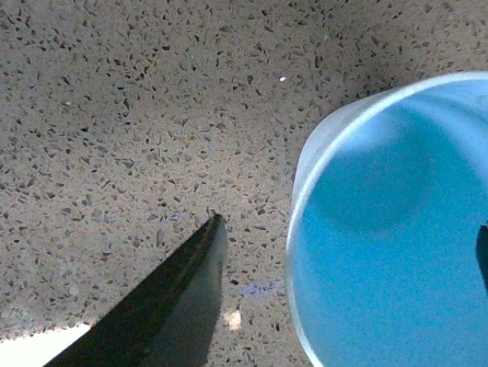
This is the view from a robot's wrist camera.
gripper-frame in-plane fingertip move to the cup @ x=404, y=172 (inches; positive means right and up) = (1, -1)
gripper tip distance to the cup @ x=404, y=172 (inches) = 3
